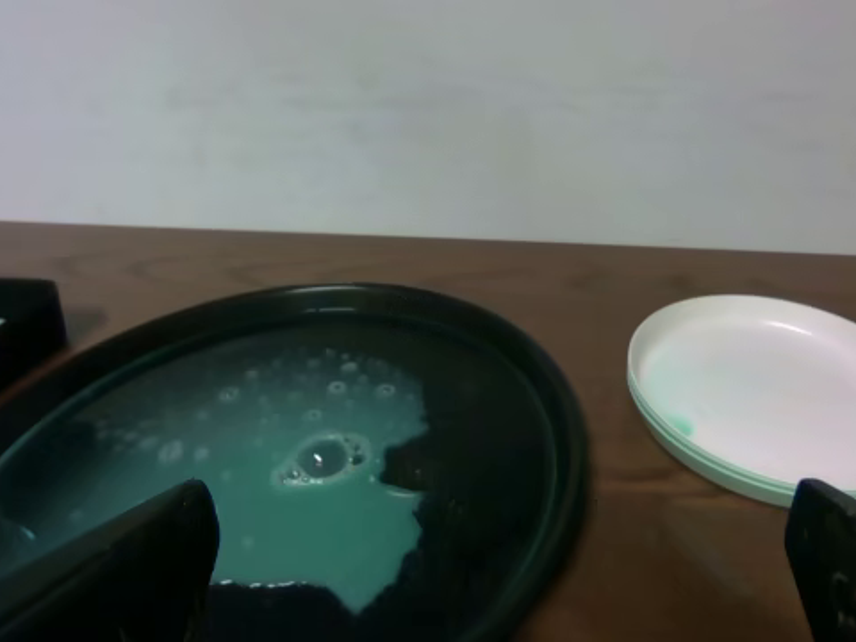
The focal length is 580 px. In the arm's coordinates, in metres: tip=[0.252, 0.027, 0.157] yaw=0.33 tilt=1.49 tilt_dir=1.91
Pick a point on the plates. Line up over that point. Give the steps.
Plates: pixel (790, 396)
Spot straight below the gripper: below the picture
Offset right in the picture ≈ 0.188 m
Offset up in the picture ≈ 0.244 m
Picture right, in the arm's axes = (cos(yaw), sin(yaw)) = (cos(0.33), sin(0.33)) = (0.946, 0.324)
Picture up, in the arm's axes = (-sin(yaw), cos(yaw)) = (-0.324, 0.946)
Move = offset right × picture right + offset up × picture up = 0.188 × (0.946, 0.324) + 0.244 × (-0.324, 0.946) = (0.099, 0.292) m
Target = tip + move = (0.252, 0.027) + (0.099, 0.292) = (0.351, 0.319) m
Length of the move = √(0.099² + 0.292²) = 0.308 m
Lined up before the move (within 0.02 m)? 0.308 ≥ 0.02, so no
